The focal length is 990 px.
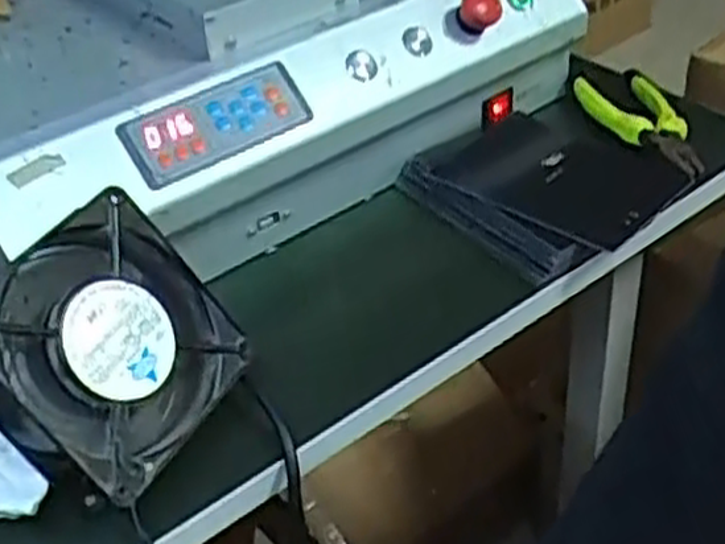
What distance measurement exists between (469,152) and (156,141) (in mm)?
227

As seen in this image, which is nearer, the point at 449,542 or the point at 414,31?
the point at 414,31

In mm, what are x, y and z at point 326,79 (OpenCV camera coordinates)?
(-21, -115, 591)

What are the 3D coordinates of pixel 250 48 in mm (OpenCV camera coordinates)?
(-67, -134, 590)

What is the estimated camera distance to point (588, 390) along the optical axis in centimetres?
84.8

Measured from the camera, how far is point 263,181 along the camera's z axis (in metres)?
0.593

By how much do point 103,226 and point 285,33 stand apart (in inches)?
6.84

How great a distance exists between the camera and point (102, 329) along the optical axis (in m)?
0.481

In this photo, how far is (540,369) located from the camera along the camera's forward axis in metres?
1.188

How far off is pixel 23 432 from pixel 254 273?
204mm

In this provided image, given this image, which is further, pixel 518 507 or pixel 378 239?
pixel 518 507

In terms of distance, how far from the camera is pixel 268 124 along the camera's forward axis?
0.580 meters

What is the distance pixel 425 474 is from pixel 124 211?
2.460 ft

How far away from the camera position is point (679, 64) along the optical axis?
6.704 feet

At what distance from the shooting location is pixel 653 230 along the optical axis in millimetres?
632

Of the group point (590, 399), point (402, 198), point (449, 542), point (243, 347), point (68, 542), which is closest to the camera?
point (68, 542)

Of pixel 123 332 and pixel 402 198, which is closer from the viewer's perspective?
pixel 123 332

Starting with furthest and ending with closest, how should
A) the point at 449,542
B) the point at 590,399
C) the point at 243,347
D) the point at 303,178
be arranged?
the point at 449,542, the point at 590,399, the point at 303,178, the point at 243,347

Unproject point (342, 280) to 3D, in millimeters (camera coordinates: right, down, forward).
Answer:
(-14, 6, 685)

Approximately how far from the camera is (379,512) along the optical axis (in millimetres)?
1172

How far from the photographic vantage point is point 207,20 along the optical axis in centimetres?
55.2

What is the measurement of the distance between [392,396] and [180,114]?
0.653ft

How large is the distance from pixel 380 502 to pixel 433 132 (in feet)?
2.017
